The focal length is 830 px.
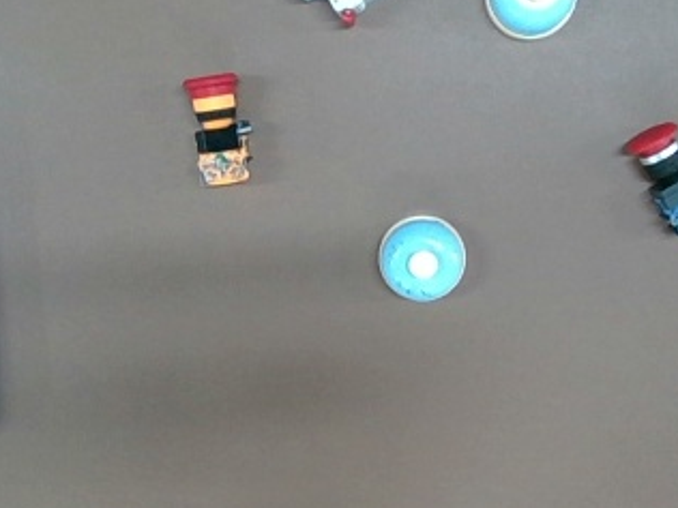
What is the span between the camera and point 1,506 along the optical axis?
0.68 meters

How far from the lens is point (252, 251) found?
631 mm

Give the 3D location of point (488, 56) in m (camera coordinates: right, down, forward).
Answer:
(0.108, -0.142, 0.593)

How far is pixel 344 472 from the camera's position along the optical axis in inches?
25.71

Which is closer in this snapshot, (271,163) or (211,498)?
(271,163)

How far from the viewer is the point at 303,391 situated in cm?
64.5

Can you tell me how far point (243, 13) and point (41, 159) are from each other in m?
0.19

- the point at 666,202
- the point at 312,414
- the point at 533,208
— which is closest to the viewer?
the point at 666,202

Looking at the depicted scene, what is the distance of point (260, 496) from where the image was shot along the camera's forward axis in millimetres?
663

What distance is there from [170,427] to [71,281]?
136mm

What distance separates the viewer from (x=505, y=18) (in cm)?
56.6

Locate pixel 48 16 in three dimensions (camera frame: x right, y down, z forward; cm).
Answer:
(-20.9, -17.2, 61.7)

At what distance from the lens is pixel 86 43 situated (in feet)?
2.03

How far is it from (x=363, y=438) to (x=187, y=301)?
0.564ft

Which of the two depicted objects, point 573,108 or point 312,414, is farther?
point 312,414

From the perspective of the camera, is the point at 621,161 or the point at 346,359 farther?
the point at 346,359

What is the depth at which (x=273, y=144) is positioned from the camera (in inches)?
24.30

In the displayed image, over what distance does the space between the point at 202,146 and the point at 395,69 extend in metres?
0.15

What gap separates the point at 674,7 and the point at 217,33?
327 millimetres

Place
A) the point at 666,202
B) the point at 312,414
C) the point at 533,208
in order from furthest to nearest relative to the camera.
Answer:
the point at 312,414 → the point at 533,208 → the point at 666,202

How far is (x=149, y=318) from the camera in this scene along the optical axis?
25.47 inches

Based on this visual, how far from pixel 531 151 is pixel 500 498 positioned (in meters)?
0.27

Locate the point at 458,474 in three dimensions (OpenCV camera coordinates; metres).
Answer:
(0.094, 0.174, 0.645)
